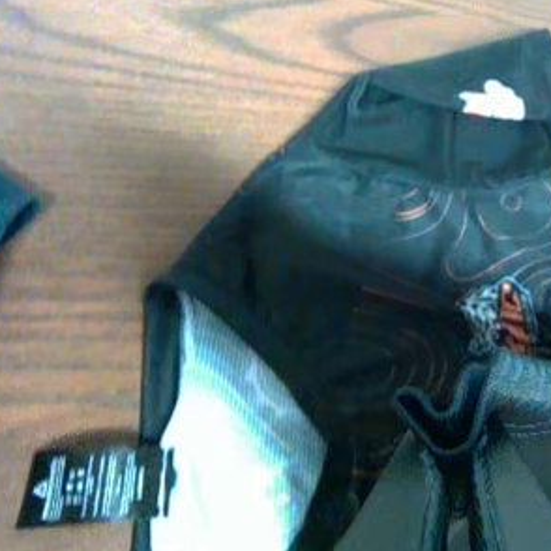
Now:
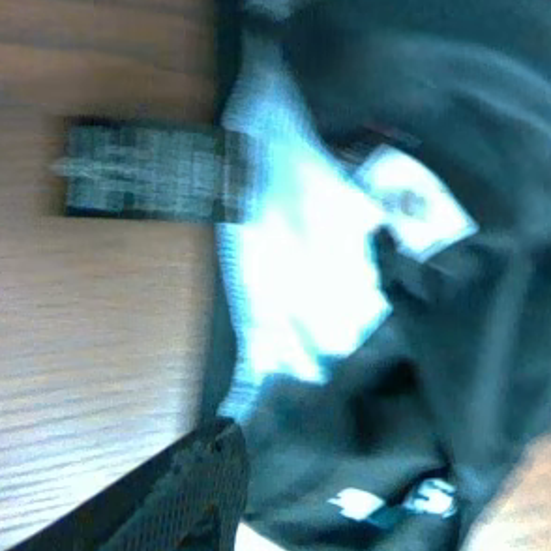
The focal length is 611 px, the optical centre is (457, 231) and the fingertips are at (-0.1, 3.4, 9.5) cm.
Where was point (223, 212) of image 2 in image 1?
[147, 510]
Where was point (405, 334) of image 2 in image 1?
out of view
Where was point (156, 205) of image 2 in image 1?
[94, 510]
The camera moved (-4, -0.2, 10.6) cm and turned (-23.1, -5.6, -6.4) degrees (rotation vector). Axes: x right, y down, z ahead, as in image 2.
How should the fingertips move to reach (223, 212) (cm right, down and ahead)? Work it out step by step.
Same point in image 1: (147, 510)
Lens distortion: small
Corrected for the turn = (147, 510) rotated by (23.1, 5.6, 6.4) degrees = (228, 213)
Shift in x = 228 − 223 = 5 px, too small to triangulate
Depth ≈ 19.1 cm
Right of the camera = (x − centre x) × depth ÷ focal length = (223 − 457) × 19.1 ÷ 611 = -7.3 cm
Down from the camera = (y − centre y) × depth ÷ focal length = (212 − 231) × 19.1 ÷ 611 = -0.6 cm
From the fingertips = (right, down, depth) − fingertips = (-7.3, -0.6, 19.1) − (-0.1, 3.4, 9.5) = (-7.2, -4.0, 9.6) cm
Would the fingertips close on that exact spot? no
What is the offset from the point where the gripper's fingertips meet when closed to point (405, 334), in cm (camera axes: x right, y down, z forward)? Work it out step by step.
Same point in image 1: out of view, so can't triangulate
Depth ≈ 21.0 cm
Right of the camera = (x − centre x) × depth ÷ focal length = (405 − 457) × 21.0 ÷ 611 = -1.8 cm
Down from the camera = (y − centre y) × depth ÷ focal length = (334 − 231) × 21.0 ÷ 611 = 3.5 cm
From the fingertips = (right, down, depth) − fingertips = (-1.8, 3.5, 21.0) − (-0.1, 3.4, 9.5) = (-1.7, 0.1, 11.5) cm
Would the fingertips close on that exact spot? no
